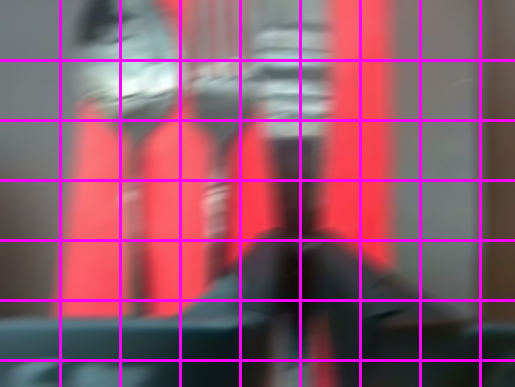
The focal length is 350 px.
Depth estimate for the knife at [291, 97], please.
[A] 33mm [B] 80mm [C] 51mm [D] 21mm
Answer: [B] 80mm
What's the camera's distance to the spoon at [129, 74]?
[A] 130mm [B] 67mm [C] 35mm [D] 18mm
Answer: [A] 130mm
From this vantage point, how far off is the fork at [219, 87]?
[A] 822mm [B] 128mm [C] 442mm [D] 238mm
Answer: [B] 128mm
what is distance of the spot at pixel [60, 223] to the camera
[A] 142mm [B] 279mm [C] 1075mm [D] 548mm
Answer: [A] 142mm
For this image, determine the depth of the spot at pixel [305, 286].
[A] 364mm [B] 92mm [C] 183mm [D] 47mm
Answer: [B] 92mm
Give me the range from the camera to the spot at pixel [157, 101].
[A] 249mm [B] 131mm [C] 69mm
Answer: [B] 131mm
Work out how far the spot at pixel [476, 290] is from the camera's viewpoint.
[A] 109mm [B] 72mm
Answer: [A] 109mm
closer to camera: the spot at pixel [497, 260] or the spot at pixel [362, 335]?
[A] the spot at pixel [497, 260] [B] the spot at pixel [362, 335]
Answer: [B] the spot at pixel [362, 335]
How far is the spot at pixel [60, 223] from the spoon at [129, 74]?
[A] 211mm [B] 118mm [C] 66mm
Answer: [C] 66mm
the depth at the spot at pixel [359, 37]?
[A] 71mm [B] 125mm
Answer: [B] 125mm
